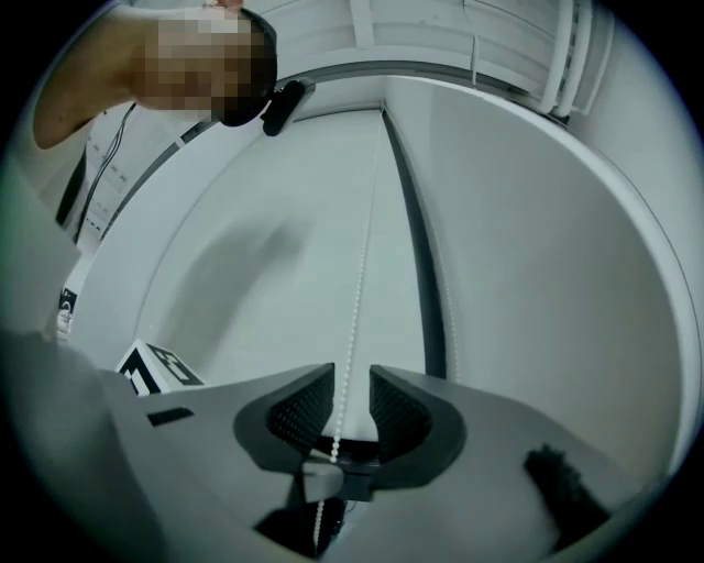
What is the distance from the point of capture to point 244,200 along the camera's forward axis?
0.394 meters

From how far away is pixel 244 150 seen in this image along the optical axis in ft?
2.135

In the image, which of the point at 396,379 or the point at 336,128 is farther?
the point at 336,128

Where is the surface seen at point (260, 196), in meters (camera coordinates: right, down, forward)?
(-0.253, -0.232, 0.388)

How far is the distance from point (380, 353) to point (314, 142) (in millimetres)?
727

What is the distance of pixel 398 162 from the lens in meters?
0.404

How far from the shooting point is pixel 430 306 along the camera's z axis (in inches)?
9.11

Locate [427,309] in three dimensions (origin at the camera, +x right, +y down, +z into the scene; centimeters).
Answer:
(10.8, 4.1, 23.0)

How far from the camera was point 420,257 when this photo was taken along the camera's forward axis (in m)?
0.268

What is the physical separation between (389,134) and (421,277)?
0.595 metres

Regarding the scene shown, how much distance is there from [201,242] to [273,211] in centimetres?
23.3

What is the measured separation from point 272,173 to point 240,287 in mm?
397

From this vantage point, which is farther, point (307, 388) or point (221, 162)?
point (221, 162)

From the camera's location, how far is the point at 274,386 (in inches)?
2.59

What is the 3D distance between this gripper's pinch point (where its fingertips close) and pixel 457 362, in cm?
15.3

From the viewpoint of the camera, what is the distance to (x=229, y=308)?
25.7 centimetres

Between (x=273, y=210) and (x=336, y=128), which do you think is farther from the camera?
(x=336, y=128)

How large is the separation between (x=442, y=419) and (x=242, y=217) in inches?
19.32

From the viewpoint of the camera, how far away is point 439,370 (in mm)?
192

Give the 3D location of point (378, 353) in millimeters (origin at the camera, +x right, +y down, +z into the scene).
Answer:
(33, 93, 204)

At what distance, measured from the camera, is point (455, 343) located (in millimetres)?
179

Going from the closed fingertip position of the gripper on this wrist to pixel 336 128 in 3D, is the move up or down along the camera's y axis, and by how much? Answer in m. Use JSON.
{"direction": "up", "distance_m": 0.732}

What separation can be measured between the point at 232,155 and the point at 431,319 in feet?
3.411

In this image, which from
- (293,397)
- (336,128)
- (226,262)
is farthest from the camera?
(336,128)

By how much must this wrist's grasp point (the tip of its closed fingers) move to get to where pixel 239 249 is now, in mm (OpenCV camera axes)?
(-238, -123, 206)

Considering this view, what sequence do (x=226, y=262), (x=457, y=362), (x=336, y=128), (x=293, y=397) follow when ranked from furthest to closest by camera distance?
(x=336, y=128) → (x=226, y=262) → (x=457, y=362) → (x=293, y=397)

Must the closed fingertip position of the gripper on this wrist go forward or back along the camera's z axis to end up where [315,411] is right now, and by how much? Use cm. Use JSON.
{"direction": "back", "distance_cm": 2.5}
